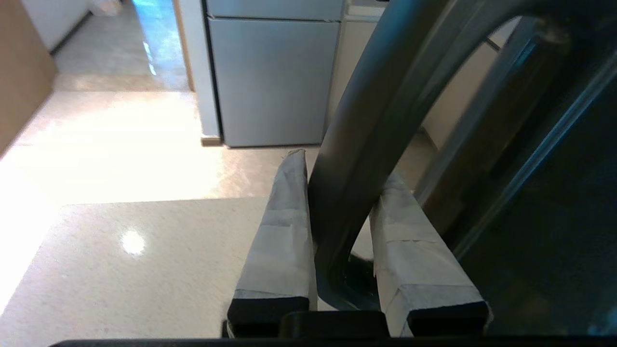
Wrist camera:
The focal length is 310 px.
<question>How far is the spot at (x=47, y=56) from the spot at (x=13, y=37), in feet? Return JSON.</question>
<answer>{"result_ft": 1.3}</answer>
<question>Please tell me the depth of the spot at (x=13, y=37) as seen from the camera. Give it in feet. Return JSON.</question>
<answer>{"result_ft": 6.9}</answer>
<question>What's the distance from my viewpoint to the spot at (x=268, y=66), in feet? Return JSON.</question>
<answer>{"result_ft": 5.5}</answer>
